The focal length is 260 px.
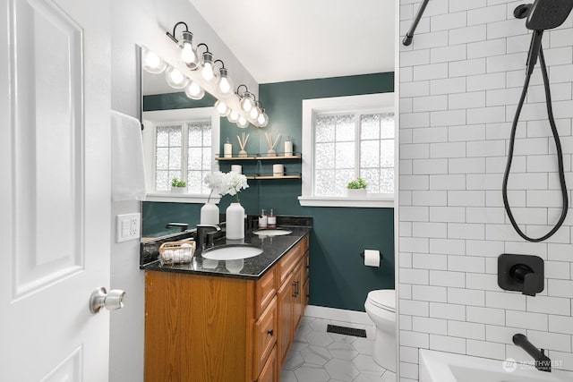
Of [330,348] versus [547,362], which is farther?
[330,348]

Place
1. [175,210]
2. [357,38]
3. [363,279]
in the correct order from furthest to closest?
1. [363,279]
2. [357,38]
3. [175,210]

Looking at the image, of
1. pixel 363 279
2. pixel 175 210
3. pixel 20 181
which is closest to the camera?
pixel 20 181

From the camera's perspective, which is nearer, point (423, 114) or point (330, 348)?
point (423, 114)

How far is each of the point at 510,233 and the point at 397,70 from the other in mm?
742

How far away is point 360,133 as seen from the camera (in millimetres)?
2797

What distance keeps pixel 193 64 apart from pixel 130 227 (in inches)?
39.4

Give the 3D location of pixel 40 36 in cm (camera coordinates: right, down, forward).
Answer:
(-51, -32, 54)

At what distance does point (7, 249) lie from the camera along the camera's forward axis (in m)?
0.46

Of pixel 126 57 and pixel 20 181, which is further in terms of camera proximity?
pixel 126 57

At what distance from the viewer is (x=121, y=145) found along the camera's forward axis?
1.11m

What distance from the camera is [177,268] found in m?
1.26

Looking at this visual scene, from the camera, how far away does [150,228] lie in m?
1.35

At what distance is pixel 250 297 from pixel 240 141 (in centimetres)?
175

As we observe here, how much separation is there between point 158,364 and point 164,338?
0.44 ft

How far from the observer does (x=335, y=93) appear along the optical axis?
277 centimetres

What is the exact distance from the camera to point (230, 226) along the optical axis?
6.68 feet

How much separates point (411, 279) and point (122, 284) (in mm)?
1227

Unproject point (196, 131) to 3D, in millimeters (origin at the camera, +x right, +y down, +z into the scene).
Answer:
(-638, -419, 1851)

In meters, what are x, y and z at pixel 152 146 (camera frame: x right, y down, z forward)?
(-0.73, -0.24, 1.43)

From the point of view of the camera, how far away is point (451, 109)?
39.0 inches

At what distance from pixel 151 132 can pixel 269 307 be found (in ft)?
3.73

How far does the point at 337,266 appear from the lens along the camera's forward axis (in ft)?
8.89
